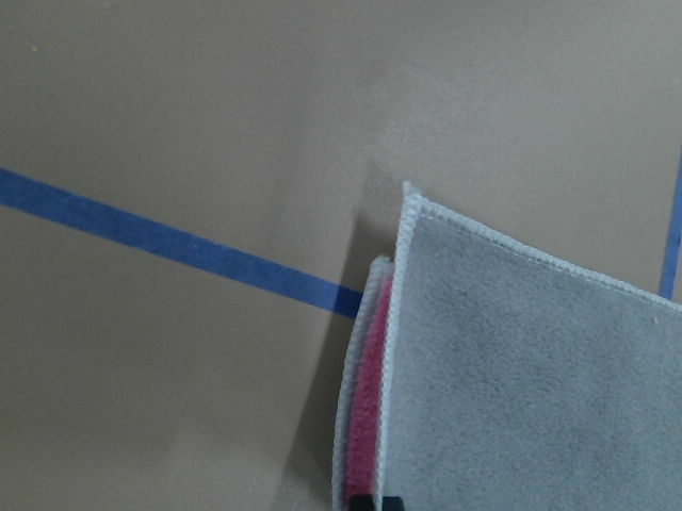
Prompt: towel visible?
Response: Yes.

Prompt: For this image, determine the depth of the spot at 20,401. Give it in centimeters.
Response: 14.7 cm.

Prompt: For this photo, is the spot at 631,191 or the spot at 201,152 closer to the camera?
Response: The spot at 201,152.

